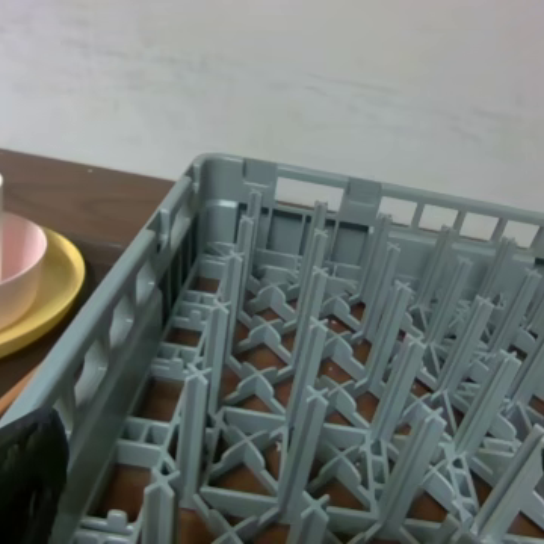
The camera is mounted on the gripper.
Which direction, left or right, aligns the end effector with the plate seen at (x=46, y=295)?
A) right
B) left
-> B
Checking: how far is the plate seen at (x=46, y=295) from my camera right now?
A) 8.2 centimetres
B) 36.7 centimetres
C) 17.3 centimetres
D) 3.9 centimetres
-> B
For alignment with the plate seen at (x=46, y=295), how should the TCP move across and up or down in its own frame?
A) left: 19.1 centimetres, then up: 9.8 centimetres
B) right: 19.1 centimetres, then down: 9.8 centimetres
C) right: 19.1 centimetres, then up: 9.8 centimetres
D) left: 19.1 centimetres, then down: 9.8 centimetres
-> D
